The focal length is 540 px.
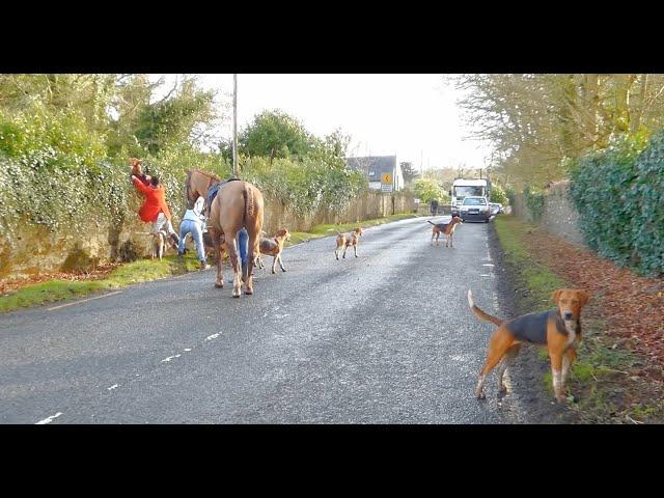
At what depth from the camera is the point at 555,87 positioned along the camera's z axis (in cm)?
1666

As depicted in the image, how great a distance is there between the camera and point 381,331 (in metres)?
6.53

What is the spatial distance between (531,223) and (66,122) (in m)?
23.5

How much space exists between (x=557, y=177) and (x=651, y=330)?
59.5ft

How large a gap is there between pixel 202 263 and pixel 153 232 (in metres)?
1.37

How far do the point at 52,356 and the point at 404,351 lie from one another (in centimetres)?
362

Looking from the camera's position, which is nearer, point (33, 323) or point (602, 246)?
point (33, 323)

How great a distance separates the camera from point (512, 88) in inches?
683

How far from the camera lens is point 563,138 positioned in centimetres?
1983

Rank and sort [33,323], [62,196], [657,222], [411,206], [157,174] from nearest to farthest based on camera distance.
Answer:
1. [33,323]
2. [657,222]
3. [62,196]
4. [157,174]
5. [411,206]

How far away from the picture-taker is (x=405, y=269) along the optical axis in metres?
12.3

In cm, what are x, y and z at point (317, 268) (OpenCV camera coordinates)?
(-33, 45, 1263)

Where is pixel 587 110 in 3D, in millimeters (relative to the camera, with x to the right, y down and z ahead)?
(8191, -4436, 17219)

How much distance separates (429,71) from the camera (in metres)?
3.14

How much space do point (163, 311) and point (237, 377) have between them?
323cm

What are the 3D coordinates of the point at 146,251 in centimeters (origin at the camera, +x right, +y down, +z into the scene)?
(-464, 6, 1346)

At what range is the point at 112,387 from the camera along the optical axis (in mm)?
4539

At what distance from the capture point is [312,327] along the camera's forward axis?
6.73 m

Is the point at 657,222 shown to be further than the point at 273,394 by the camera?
Yes

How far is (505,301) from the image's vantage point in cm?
822

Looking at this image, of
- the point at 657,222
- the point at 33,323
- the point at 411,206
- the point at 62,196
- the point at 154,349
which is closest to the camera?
the point at 154,349

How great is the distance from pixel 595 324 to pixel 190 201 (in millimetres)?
8001
